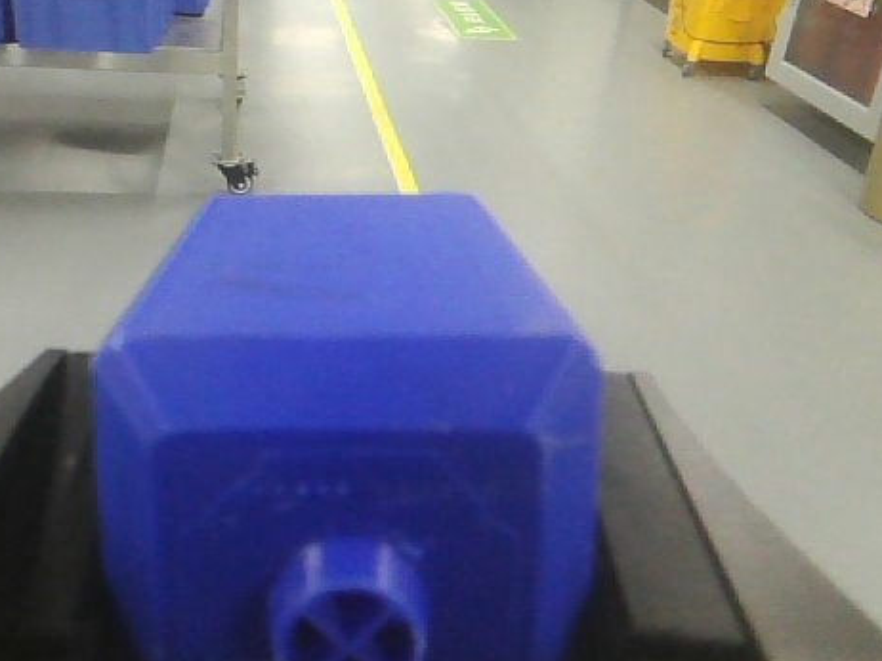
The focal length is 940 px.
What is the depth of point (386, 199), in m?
0.14
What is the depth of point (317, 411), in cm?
7.6
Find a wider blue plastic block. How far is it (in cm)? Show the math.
Position in the image: (348, 394)
Opposite edges: (98, 459), (596, 459)
Size in the image = 596 - 98 = 498 px
Actual size ≈ 4.3 cm
Depth = focal length · actual size / size in the image = 940 · 4.3 / 498 = 8.1 cm
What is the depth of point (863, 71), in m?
2.91
